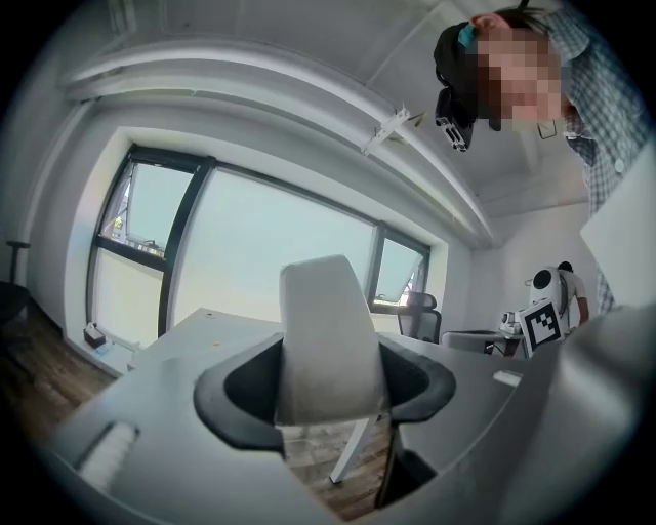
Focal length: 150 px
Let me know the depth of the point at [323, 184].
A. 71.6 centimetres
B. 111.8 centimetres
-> B. 111.8 centimetres
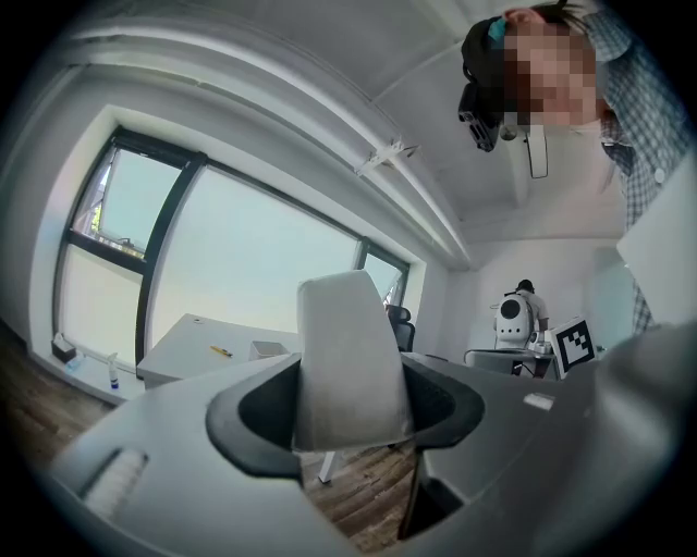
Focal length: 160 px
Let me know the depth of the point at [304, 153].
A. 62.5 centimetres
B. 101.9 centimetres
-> B. 101.9 centimetres
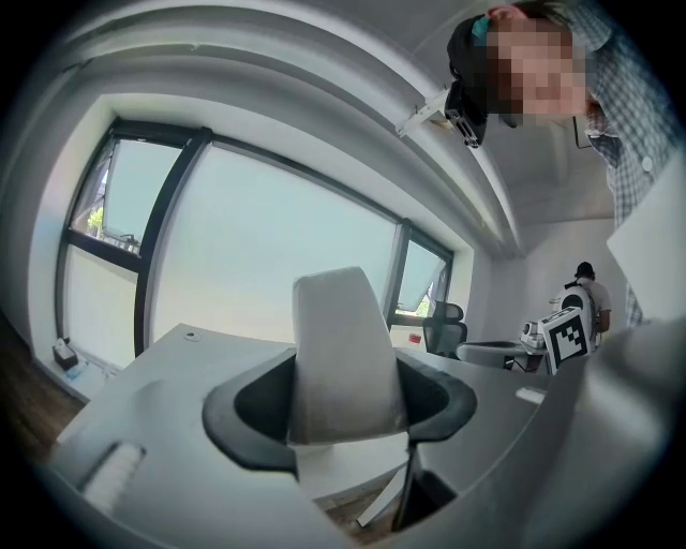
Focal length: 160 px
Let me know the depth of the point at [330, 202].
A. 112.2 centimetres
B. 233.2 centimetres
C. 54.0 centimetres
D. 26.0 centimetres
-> A. 112.2 centimetres
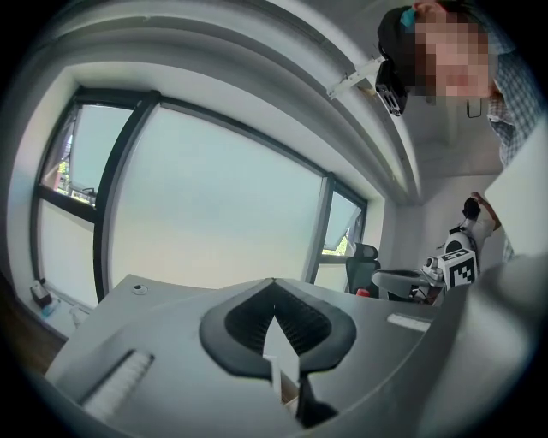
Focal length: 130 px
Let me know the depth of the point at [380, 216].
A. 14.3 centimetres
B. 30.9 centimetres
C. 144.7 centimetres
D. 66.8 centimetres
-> C. 144.7 centimetres
